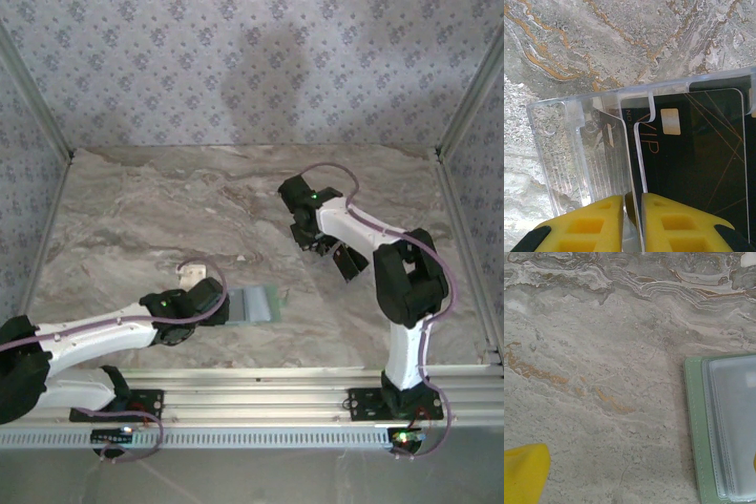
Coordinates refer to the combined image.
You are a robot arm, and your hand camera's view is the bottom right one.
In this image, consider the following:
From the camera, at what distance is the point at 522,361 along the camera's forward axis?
16.5 cm

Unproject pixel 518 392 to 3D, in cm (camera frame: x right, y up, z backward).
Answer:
(-8.3, -1.1, -16.1)

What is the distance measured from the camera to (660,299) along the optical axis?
167 mm

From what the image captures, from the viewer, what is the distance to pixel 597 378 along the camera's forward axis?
158 millimetres

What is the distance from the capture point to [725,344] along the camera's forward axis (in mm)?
156

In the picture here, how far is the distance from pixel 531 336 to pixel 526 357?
0.017 metres

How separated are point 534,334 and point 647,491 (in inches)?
5.69

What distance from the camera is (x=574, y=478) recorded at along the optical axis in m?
0.146

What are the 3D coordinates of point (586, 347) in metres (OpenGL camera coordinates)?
(-0.033, 0.024, -0.163)

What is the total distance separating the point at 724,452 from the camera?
0.133 m

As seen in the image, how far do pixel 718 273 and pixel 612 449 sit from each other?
166 millimetres

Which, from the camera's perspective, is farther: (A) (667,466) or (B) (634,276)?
(B) (634,276)

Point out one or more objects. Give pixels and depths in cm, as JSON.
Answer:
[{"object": "marble bench", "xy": [583, 357], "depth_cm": 16.2}, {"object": "sage-green card holder", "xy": [751, 425], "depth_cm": 13.3}]

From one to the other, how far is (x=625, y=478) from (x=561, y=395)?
0.076 metres

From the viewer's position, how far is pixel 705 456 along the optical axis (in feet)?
0.449

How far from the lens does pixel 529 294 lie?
176 mm
